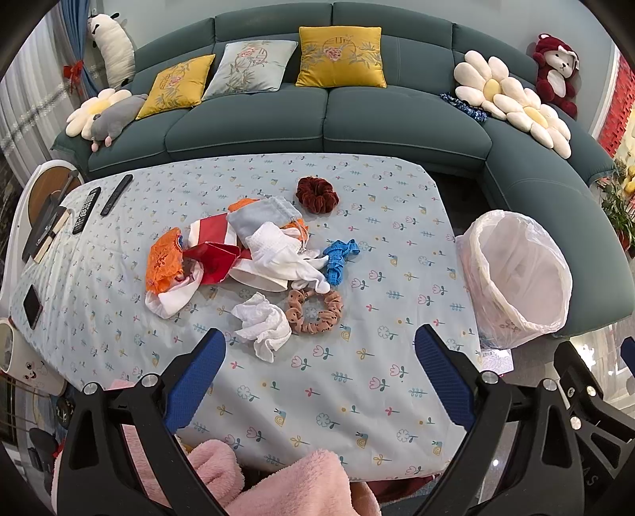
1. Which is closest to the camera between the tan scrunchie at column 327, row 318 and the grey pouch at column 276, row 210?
The tan scrunchie.
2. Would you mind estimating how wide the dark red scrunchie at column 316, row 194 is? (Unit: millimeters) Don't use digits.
Seventy-five millimetres.
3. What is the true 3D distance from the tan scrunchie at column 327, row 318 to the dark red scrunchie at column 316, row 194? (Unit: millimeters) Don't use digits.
Two hundred twenty-six millimetres.
